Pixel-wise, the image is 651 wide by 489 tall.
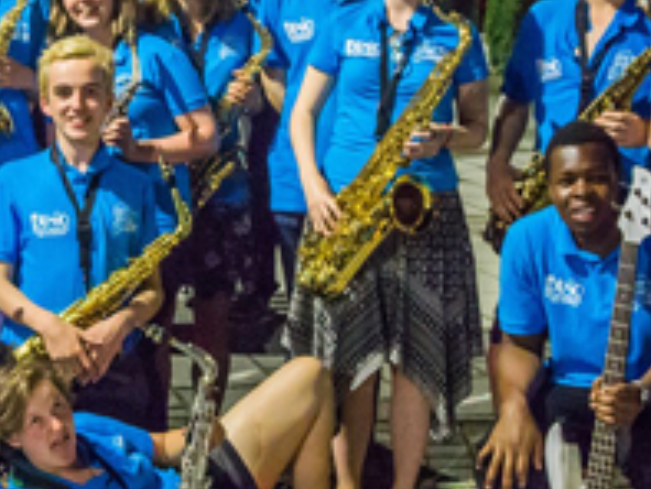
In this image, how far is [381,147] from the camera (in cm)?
610

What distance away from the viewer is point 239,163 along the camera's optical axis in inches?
274

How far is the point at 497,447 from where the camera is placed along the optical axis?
17.6ft

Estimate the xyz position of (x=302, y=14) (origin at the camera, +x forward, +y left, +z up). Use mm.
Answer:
(6933, 78, 778)

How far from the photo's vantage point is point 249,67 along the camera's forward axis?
6.82 m

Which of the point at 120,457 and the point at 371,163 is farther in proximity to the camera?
the point at 371,163

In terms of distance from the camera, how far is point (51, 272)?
18.9 ft

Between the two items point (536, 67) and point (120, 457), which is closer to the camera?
point (120, 457)

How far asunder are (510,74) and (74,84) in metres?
1.43

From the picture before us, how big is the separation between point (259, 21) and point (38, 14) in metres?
0.82

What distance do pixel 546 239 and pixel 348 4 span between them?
4.54ft

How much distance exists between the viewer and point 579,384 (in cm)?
552

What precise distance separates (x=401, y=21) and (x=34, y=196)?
1.25 m

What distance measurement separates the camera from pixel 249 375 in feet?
26.4

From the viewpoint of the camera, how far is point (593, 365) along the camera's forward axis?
552cm

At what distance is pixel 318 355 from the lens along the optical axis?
6.11 meters

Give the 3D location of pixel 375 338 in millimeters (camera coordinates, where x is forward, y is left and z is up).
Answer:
(6138, -143, -279)

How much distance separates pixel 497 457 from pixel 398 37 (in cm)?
143

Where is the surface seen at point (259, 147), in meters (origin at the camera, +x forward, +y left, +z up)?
(7.44, 0.24, 0.35)

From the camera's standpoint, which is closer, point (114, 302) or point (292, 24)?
point (114, 302)

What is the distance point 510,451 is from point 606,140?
86cm
